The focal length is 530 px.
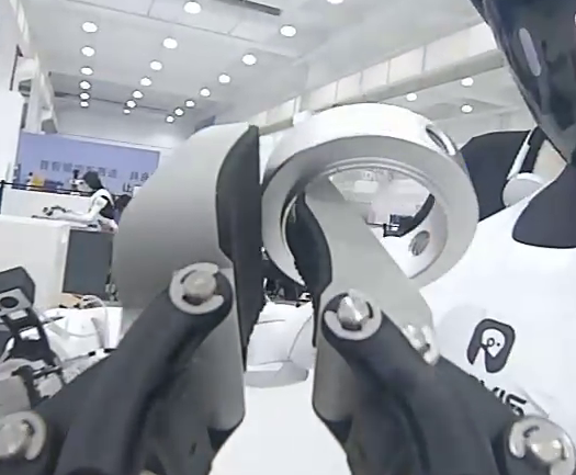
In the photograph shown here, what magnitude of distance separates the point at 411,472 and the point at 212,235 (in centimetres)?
5.2

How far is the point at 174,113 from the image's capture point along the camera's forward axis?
846.1 centimetres

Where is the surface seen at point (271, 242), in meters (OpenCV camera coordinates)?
(-0.004, 0.001, 0.136)

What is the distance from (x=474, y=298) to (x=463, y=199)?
256mm

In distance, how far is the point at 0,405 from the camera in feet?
1.66

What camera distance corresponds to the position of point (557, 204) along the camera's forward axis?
38.2cm

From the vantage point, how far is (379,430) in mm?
85

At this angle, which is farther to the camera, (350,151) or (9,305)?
(9,305)

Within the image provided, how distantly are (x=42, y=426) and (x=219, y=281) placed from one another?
0.112ft

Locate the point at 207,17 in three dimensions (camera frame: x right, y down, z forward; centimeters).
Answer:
(-126.4, -347.8, 795.2)

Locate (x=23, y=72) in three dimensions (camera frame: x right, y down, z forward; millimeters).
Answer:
(-3956, -2440, 7475)

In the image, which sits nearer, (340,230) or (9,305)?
(340,230)

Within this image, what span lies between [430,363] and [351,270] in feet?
0.08

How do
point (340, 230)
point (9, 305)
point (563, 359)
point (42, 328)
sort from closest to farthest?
point (340, 230) < point (563, 359) < point (9, 305) < point (42, 328)

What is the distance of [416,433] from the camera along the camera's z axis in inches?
2.98

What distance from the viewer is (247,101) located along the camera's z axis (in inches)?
348.56

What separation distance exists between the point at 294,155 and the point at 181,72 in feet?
29.36

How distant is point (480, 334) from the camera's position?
1.124ft

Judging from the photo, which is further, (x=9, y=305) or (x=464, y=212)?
(x=9, y=305)

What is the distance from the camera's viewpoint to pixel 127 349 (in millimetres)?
83

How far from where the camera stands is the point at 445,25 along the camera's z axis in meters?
7.58

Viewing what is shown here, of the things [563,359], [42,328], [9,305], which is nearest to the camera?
[563,359]

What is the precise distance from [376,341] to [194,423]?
3.3 cm
